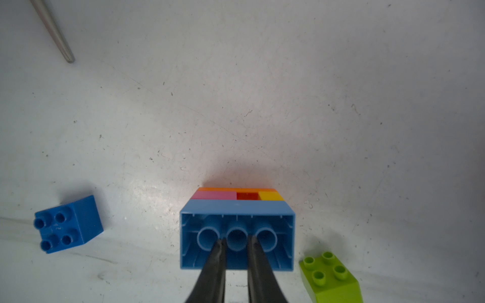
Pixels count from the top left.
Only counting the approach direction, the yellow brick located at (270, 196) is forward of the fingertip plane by 3.6 cm.
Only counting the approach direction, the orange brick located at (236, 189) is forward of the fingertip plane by 4.7 cm.
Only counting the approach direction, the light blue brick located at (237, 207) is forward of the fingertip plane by 1.7 cm.
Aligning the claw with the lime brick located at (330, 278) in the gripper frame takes 6.9 cm right and 4.7 cm down.
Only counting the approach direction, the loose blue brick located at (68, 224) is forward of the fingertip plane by 2.7 cm.
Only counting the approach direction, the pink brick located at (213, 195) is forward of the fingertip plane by 3.4 cm.
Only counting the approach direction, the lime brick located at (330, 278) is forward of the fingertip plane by 1.2 cm.
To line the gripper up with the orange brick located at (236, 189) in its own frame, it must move 0.1 cm up.
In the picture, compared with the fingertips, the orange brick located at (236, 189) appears higher.
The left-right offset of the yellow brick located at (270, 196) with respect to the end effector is 2.5 cm right.
